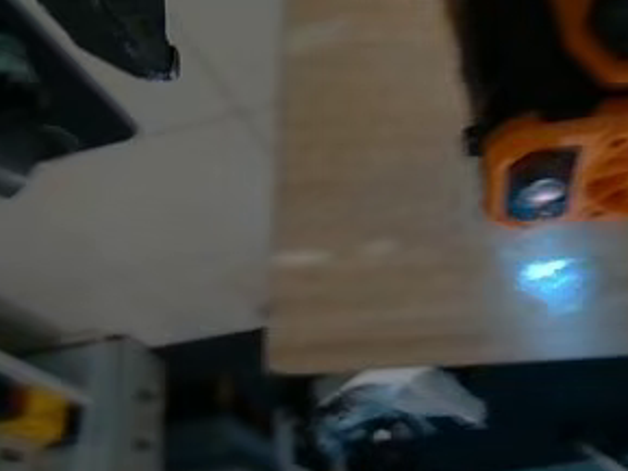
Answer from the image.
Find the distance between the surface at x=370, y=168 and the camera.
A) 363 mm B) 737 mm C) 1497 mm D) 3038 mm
A) 363 mm

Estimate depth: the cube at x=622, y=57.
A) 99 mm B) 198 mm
B) 198 mm

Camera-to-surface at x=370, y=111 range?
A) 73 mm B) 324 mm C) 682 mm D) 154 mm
B) 324 mm

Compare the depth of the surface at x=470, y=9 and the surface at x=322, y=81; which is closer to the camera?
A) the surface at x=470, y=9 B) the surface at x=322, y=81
A) the surface at x=470, y=9

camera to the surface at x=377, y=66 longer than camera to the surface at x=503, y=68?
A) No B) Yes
B) Yes

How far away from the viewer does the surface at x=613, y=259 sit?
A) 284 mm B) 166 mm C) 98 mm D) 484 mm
D) 484 mm

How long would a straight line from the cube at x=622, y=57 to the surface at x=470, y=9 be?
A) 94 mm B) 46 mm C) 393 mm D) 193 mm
B) 46 mm

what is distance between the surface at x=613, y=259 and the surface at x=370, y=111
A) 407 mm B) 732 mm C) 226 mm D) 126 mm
C) 226 mm

